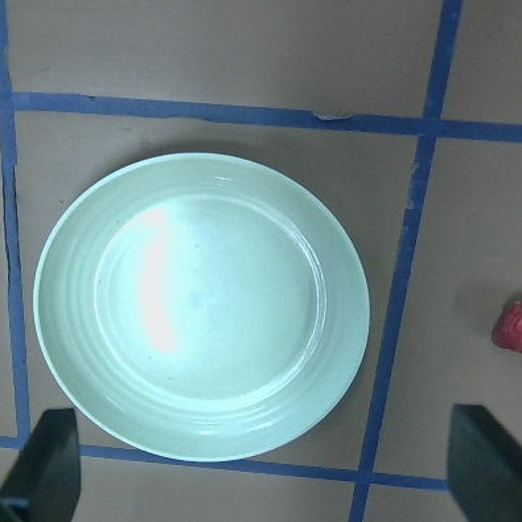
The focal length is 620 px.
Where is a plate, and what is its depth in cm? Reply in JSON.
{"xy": [202, 294], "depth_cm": 37.5}
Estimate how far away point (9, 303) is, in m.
0.40
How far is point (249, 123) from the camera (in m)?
0.34
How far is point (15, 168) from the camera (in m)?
0.36
